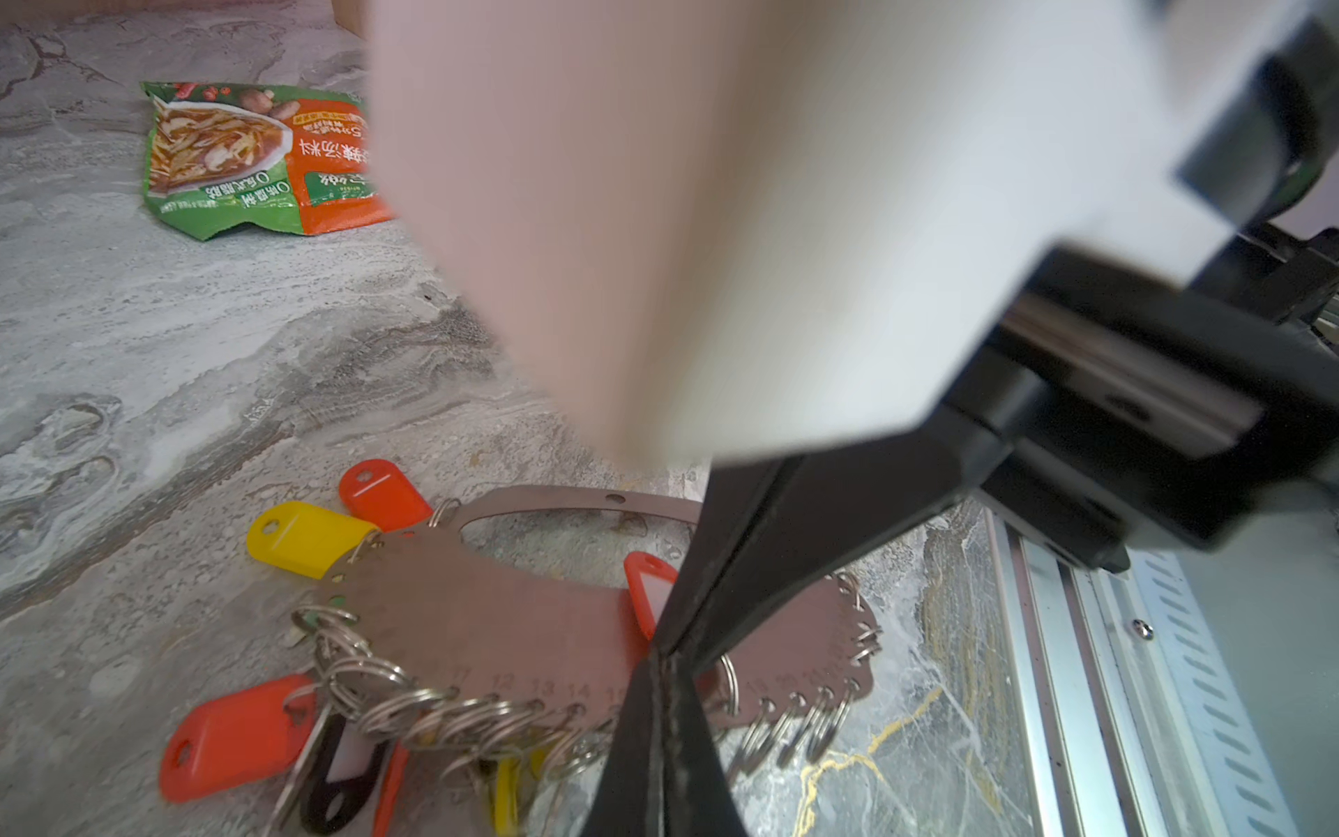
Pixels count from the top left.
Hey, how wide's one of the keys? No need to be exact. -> ~2 cm
